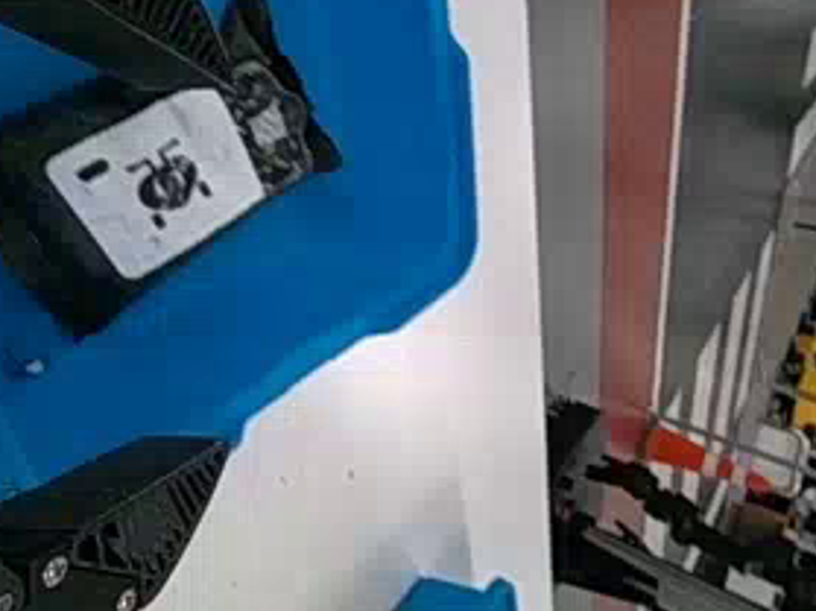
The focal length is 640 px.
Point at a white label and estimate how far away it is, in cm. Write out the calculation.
Pixel: (156, 182)
Opposite edges: (85, 225), (238, 134)
Apparent span = √((238 − 85)² + (225 − 134)²) = 178 px
Physical span ≈ 6.7 cm
Depth = focal length × physical span / apparent span = 640 × 6.7 / 178 = 24.1 cm
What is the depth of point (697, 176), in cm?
375.8
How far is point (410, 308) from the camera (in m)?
0.316
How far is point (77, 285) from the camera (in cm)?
23.5
